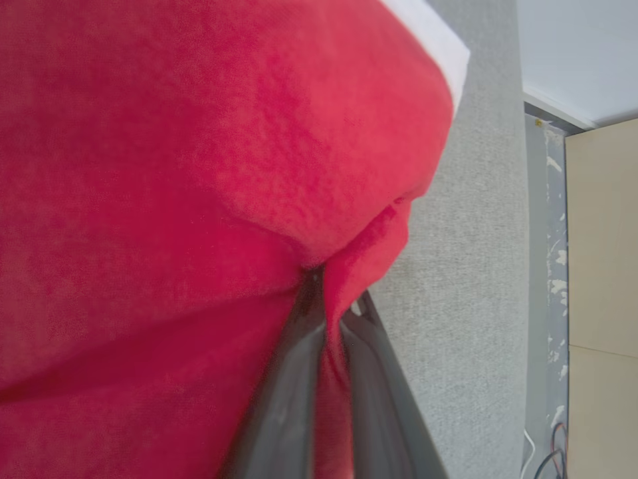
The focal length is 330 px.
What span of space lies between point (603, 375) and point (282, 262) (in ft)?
3.199

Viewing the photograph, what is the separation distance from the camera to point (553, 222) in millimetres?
786

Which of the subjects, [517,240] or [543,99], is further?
[543,99]

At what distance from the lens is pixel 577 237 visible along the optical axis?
0.786m

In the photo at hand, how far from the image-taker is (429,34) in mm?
158

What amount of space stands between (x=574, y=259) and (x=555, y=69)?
49.3 cm

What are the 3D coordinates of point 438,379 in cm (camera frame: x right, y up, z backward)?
(5.8, -6.8, -14.9)

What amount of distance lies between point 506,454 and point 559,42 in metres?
0.606

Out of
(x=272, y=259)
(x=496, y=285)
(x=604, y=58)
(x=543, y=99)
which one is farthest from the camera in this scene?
(x=543, y=99)

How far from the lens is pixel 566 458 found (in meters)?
0.727

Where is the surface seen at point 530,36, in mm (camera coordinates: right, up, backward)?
(325, 314, -485)

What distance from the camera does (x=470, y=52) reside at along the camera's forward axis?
177 millimetres

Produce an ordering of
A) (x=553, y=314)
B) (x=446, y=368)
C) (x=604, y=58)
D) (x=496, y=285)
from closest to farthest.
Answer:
(x=446, y=368) → (x=496, y=285) → (x=604, y=58) → (x=553, y=314)

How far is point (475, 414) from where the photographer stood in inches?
6.48

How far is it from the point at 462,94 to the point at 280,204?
129 mm

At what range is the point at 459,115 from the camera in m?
0.166

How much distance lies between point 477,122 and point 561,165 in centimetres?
85.9

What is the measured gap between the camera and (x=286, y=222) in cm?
10.3

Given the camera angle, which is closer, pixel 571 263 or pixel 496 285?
pixel 496 285

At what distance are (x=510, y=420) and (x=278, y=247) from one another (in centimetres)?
19.0

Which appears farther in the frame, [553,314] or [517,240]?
[553,314]

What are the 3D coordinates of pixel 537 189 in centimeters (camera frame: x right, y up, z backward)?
(53.7, 12.3, -75.9)

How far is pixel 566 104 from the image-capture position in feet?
2.168
